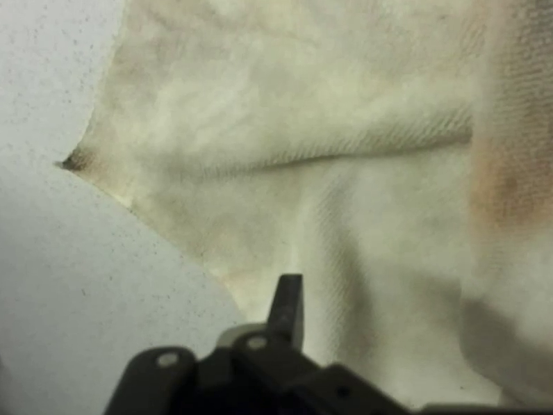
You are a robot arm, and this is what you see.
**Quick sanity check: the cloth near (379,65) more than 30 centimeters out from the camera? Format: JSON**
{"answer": false}

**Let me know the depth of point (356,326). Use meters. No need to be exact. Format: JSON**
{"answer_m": 0.21}

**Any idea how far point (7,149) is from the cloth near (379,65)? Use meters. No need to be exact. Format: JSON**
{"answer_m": 0.28}

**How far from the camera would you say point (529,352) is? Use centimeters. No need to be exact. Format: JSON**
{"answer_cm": 15}

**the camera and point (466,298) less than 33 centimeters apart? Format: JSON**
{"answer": true}

